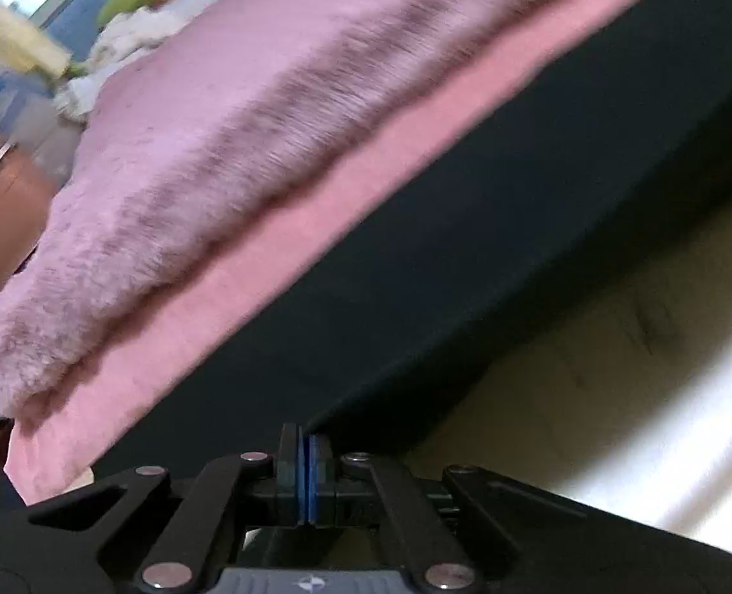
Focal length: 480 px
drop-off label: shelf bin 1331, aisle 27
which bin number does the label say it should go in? bin 1331
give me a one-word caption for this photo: bedside
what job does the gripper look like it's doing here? it's hard to say for sure, but it may be about to handle the pink bedding.
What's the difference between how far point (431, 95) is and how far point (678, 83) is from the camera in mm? about 161 mm
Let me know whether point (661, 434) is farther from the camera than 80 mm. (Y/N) Y
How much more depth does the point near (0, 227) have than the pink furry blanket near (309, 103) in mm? about 969 mm
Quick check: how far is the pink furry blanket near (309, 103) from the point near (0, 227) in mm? about 1644 mm
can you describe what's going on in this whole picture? a black gripper with its jaws closed sits at the bottom of a tilted view. above it there's fluffy pink fabric over a smoother pink layer, on top of something with a dark side. a pale, shiny floor shows at the lower right, and some blurry items are in the upper left corner.
